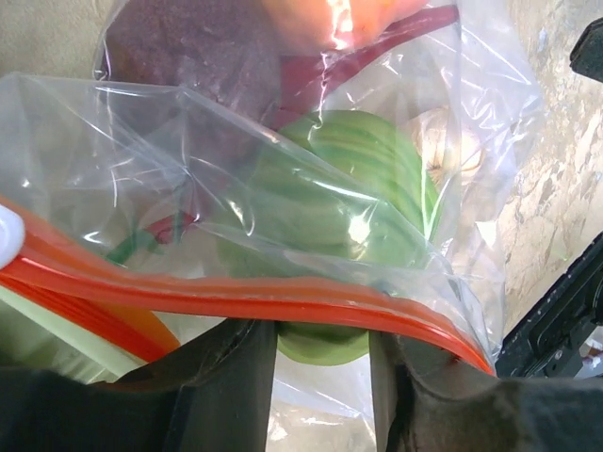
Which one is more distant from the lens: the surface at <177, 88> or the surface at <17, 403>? the surface at <177, 88>
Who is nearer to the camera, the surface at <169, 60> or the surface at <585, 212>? the surface at <169, 60>
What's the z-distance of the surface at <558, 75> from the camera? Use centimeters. 28.0 centimetres
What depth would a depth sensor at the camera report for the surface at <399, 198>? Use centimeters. 14.9 centimetres
